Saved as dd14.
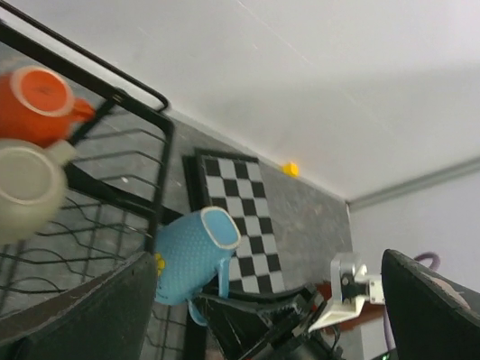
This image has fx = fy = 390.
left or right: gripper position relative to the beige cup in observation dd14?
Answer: Right
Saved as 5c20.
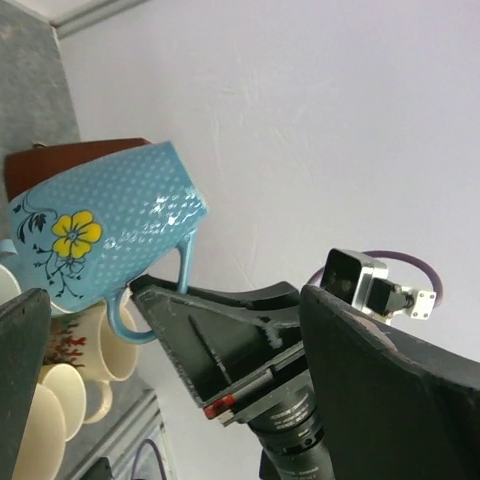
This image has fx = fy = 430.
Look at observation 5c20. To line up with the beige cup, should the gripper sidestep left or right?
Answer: Left
